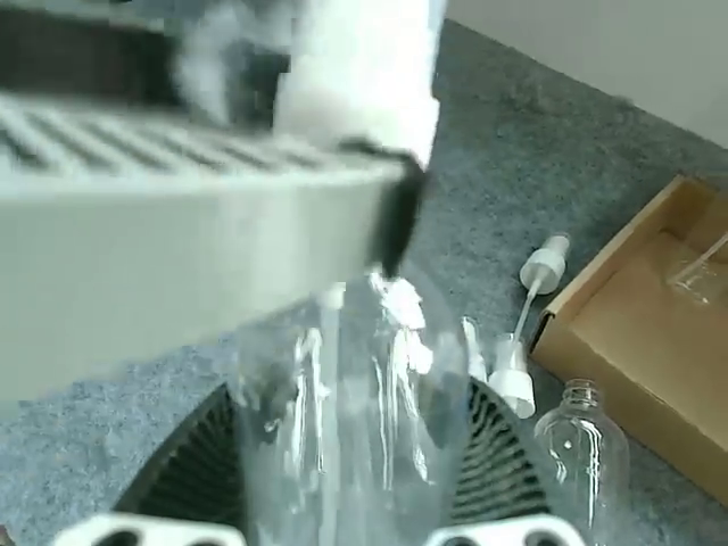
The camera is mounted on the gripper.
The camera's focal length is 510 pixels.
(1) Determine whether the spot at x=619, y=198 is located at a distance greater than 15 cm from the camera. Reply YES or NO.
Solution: YES.
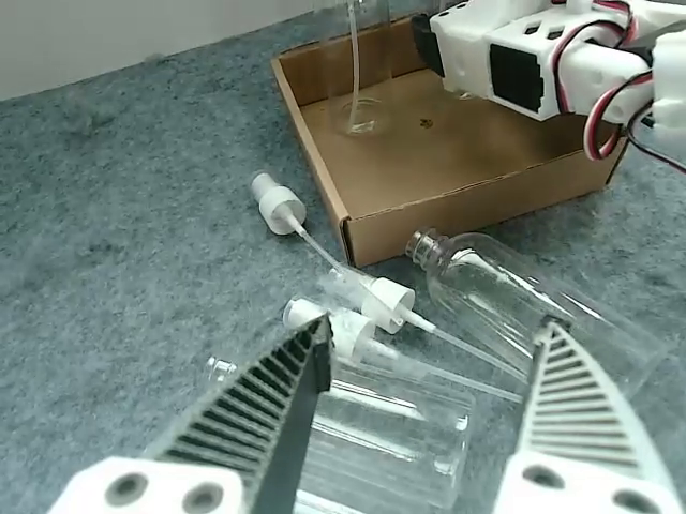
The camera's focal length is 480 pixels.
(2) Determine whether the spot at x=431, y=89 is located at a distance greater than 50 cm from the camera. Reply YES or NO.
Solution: NO.
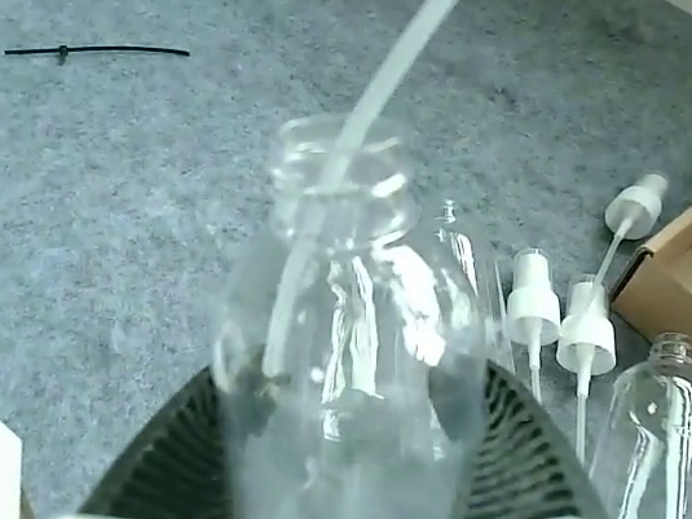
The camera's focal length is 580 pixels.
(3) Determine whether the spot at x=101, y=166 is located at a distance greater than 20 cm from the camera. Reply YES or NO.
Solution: YES.
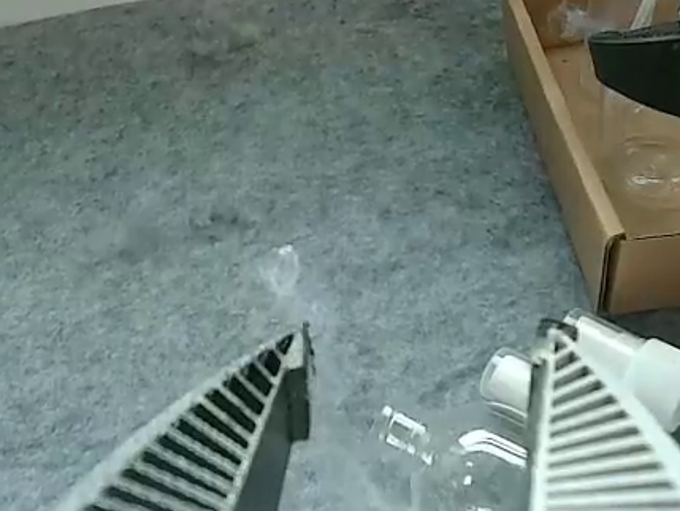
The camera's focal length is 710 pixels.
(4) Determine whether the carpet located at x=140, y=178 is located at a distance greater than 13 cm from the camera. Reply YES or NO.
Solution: YES.
